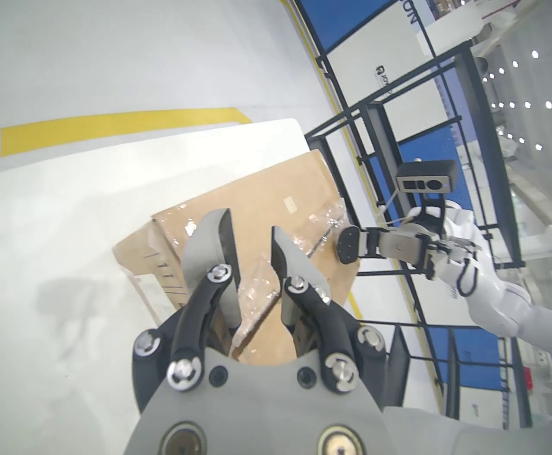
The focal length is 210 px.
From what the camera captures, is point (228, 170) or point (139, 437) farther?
point (228, 170)

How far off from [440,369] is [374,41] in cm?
463.7

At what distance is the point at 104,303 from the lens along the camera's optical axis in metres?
0.244

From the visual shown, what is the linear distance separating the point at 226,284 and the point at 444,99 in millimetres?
3110

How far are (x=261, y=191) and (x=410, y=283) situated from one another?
3.614 meters

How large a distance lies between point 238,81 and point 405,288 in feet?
10.987

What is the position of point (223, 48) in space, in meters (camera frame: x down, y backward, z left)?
(-1.327, -1.432, 0.291)

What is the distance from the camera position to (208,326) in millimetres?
74

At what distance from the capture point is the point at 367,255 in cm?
33.9

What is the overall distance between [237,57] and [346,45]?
5.676 ft

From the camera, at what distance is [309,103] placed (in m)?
2.216

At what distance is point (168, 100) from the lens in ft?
3.440

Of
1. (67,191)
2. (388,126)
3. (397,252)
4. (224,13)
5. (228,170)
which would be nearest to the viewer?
(67,191)

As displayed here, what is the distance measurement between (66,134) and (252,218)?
37.56 inches

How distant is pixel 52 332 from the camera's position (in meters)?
0.204

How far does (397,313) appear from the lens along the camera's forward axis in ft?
8.566

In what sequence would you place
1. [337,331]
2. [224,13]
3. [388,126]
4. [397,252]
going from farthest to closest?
[224,13] → [388,126] → [397,252] → [337,331]

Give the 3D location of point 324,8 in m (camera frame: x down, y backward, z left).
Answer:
(-2.679, -2.286, -0.724)

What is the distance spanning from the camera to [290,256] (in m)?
0.106

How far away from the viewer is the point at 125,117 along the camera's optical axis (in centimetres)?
88.1

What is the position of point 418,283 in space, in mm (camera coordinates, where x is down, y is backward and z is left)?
(764, -2941, -2275)

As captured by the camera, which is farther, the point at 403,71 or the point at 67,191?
the point at 403,71

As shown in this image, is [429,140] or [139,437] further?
[429,140]
